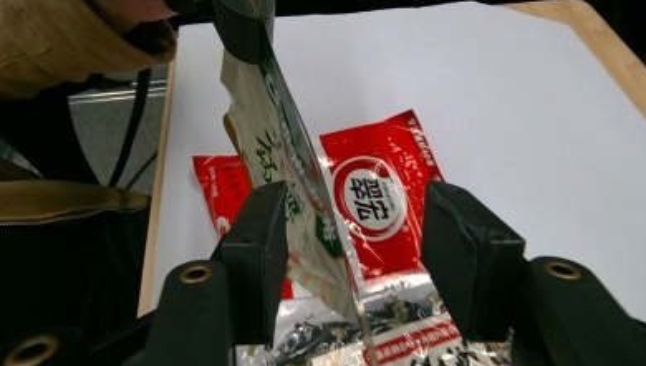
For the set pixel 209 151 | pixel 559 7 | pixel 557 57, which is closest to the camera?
pixel 209 151

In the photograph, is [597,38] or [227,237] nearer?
[227,237]

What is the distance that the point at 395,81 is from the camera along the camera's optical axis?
1.351 feet

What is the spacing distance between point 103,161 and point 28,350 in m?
1.317

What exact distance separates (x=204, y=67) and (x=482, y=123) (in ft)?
1.057

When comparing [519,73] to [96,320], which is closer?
[96,320]

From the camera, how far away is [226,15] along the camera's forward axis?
153mm

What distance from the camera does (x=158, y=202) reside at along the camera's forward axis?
33.8 cm

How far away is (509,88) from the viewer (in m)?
0.409

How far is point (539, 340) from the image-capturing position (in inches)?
2.48

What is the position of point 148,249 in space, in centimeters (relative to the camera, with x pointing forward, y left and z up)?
(31.3, 15.3, -5.8)

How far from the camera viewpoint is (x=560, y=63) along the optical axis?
431mm

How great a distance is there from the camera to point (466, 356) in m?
0.247

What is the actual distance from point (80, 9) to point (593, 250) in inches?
16.77

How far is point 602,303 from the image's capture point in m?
0.057

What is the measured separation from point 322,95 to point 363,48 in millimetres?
95

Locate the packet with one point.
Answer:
(279, 169)

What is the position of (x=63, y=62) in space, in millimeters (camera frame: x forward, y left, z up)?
(264, 191, 89)
